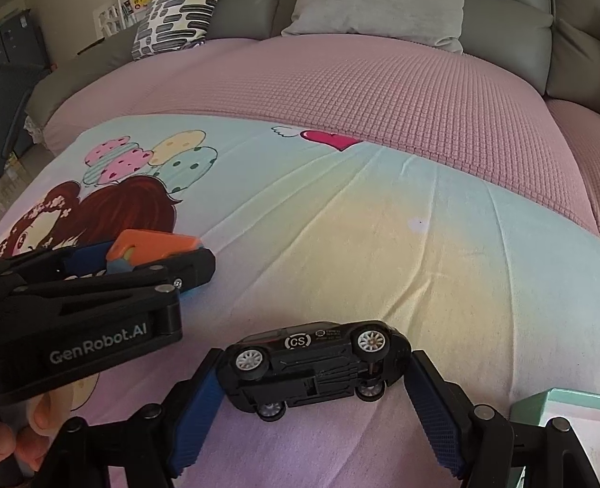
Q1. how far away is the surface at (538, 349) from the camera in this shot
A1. ~4.2 in

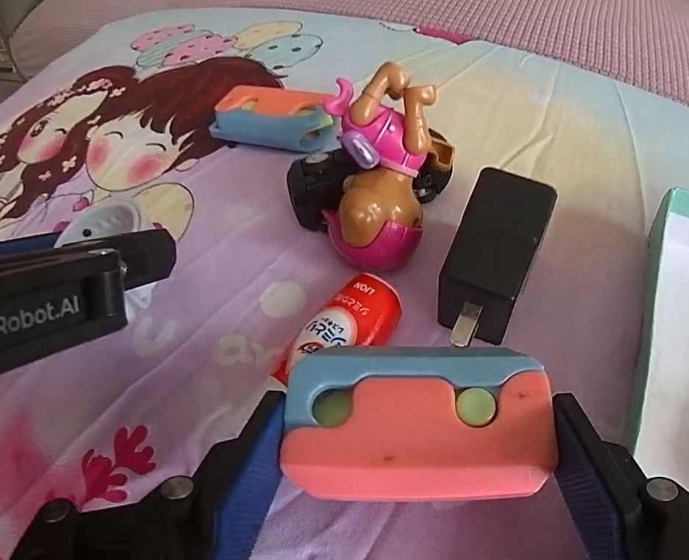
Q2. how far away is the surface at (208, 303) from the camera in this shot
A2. ~7.4 in

